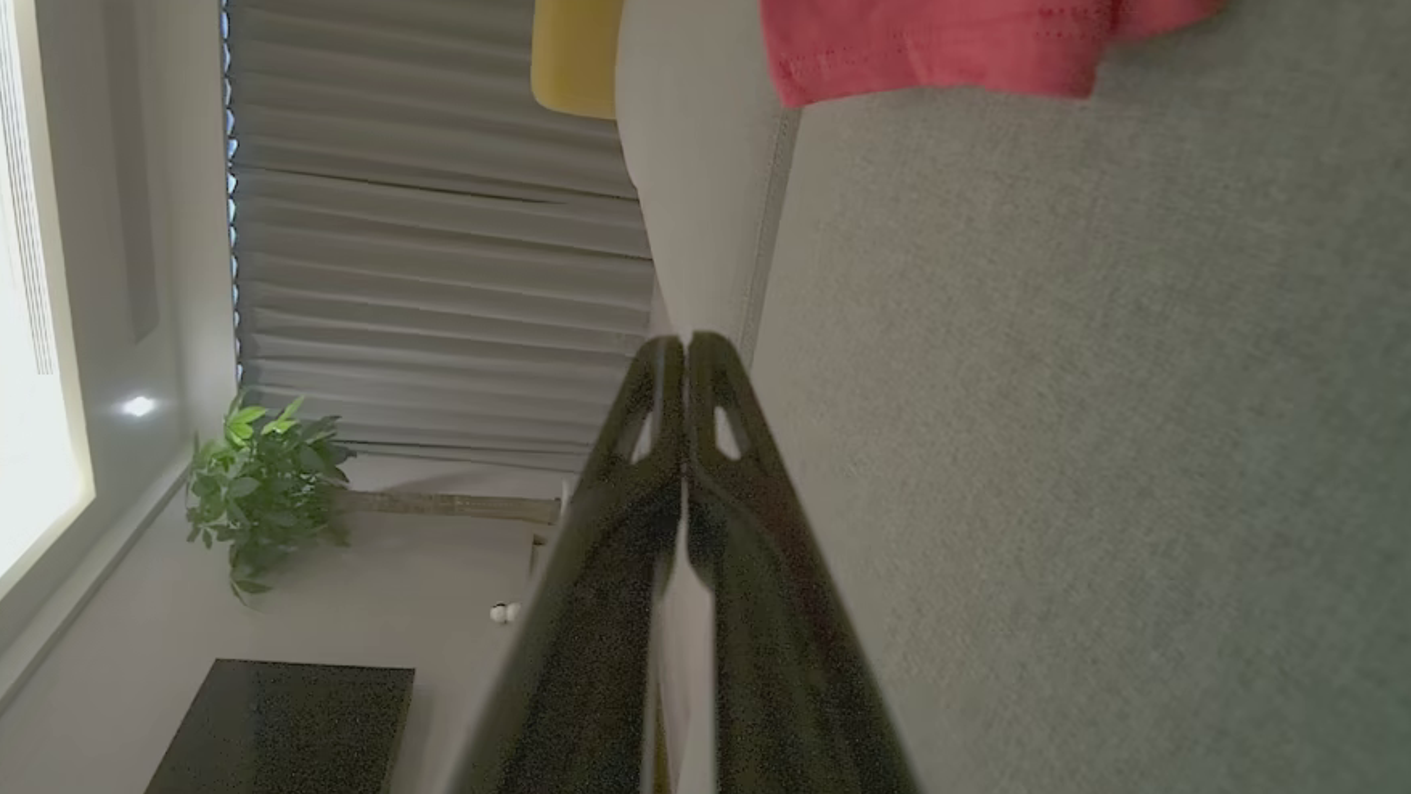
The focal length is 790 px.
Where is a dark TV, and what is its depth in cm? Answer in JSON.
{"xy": [286, 733], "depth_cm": 262.6}
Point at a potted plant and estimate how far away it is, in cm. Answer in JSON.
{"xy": [265, 476], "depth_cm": 340.0}
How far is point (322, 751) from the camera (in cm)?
259.4
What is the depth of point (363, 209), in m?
3.930
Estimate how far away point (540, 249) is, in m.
4.091
